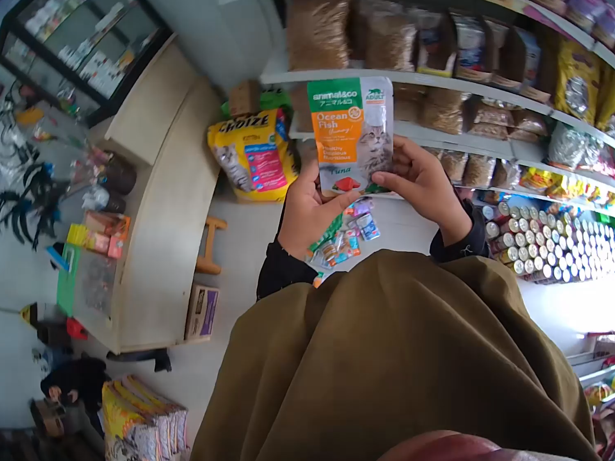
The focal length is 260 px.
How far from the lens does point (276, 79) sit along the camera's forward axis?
609 millimetres

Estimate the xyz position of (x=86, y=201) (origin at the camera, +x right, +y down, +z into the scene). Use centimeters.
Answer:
(-83.9, -11.3, 68.3)

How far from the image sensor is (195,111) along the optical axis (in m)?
1.061

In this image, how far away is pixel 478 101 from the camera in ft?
2.079

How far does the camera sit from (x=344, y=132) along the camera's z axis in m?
0.270

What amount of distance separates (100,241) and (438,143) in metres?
1.262

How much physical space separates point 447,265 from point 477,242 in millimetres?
54

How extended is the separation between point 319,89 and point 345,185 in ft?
0.402

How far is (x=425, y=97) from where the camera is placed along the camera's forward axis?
76.1cm

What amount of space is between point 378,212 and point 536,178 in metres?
0.865

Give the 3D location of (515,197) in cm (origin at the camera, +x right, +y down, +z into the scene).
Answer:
(110.4, -17.8, 101.0)

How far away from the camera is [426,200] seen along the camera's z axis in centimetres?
27.6

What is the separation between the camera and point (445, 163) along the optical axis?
35.39 inches

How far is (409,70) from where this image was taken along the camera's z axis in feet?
1.661

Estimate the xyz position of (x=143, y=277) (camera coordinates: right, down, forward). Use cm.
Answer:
(-69.0, 19.7, 89.7)

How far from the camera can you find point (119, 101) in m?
0.614

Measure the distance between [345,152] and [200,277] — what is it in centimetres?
120.3

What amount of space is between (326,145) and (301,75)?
442 mm
